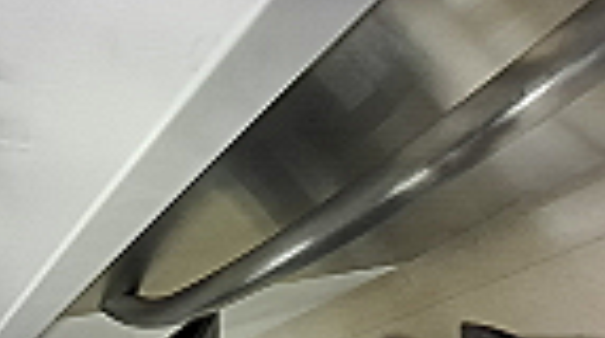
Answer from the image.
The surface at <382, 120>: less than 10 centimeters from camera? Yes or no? No
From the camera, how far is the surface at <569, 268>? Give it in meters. Approximately 0.768 meters
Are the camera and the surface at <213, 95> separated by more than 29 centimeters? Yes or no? No
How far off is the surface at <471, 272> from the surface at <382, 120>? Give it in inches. Approximately 30.5 inches
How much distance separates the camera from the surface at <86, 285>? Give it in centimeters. Approximately 31.1 centimeters
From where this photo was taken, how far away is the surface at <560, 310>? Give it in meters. Approximately 0.770 meters
